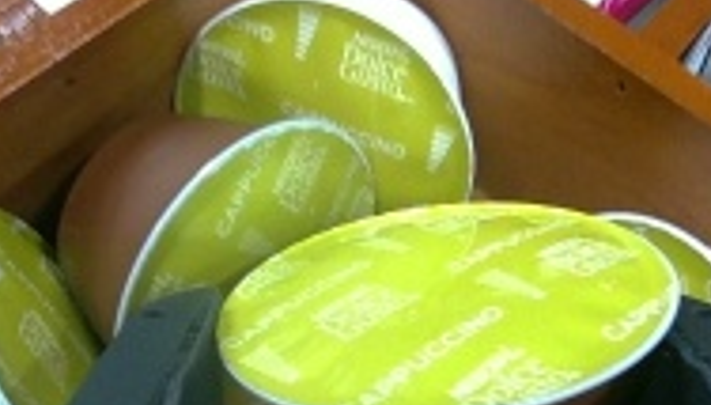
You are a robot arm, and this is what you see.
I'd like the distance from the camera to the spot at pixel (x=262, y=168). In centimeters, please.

It's roughly 11.5 cm from the lens.

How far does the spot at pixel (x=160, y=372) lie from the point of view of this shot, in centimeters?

7.7 cm, roughly.

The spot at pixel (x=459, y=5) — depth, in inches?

It's about 5.8 in away.

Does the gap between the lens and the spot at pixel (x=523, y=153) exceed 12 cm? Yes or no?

Yes.

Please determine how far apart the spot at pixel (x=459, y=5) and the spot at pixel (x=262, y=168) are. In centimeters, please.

Around 5.4 cm, point to point.

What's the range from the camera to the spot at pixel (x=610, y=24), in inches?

I'd estimate 5.4 in.

